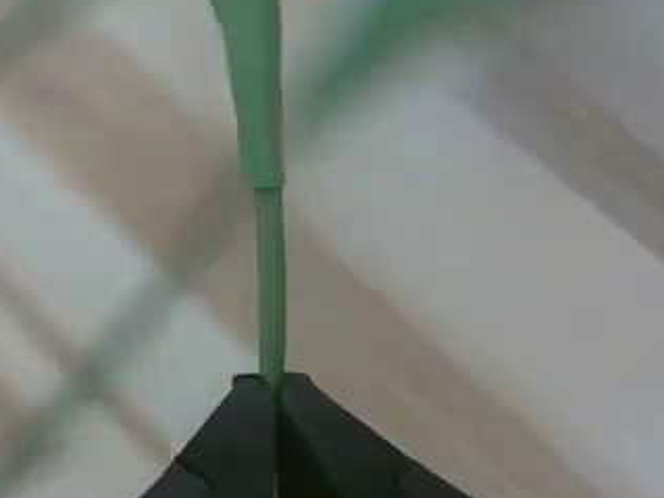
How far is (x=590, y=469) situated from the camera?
18.9 centimetres

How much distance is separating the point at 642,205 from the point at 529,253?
0.098 feet

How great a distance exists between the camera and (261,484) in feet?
0.22

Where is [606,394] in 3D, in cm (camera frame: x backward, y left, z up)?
(-19.0, -7.0, -3.8)

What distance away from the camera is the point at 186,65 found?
7.79 inches

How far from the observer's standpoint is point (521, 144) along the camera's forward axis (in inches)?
7.64

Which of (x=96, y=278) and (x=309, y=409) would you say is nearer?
(x=309, y=409)

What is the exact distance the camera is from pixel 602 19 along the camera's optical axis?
0.20m

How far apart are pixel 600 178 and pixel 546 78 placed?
3.0 centimetres

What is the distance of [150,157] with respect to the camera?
19.7 cm

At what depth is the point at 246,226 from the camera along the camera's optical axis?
19.5 cm

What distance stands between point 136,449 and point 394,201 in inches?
4.08

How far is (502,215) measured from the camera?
0.19 m

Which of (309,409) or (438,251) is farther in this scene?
(438,251)

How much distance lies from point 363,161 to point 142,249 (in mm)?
68

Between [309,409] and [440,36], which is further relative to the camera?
[440,36]

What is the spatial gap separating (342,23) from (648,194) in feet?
0.30

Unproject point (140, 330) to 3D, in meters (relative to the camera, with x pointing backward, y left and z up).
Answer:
(-0.194, 0.057, -0.024)

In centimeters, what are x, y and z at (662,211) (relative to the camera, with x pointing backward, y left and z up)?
(-19.2, -8.3, 0.9)

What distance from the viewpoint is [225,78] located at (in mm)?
197

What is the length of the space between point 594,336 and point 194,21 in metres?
0.14
